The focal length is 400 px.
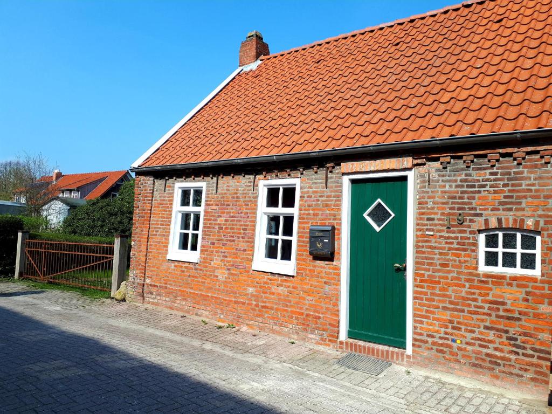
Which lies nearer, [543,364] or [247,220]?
[543,364]

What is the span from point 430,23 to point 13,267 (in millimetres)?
16018

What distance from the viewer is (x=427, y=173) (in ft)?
20.1

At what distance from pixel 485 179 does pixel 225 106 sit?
7537 mm

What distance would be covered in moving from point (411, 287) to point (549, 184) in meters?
2.29

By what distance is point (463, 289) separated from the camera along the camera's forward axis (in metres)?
5.62

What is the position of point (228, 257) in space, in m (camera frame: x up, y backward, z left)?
(-1.07, -8.54, 1.00)

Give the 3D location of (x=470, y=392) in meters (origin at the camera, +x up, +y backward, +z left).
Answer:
(-2.36, -5.13, -2.47)

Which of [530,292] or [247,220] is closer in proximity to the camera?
[530,292]

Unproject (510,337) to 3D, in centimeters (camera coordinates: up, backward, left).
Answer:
(-169, -522, -304)

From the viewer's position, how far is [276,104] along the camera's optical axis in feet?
32.0

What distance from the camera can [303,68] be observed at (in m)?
10.7

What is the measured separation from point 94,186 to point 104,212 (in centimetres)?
3343

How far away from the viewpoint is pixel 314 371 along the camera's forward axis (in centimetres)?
593

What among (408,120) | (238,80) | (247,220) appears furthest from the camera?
(238,80)

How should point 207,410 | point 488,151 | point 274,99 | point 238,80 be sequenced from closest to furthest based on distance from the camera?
1. point 207,410
2. point 488,151
3. point 274,99
4. point 238,80

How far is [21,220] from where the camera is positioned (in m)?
16.0

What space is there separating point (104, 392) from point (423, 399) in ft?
12.6

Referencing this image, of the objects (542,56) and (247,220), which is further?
(247,220)

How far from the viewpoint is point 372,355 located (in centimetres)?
637

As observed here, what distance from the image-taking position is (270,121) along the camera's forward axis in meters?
9.23

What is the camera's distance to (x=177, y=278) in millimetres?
9445

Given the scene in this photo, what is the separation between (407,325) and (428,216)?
1666 millimetres
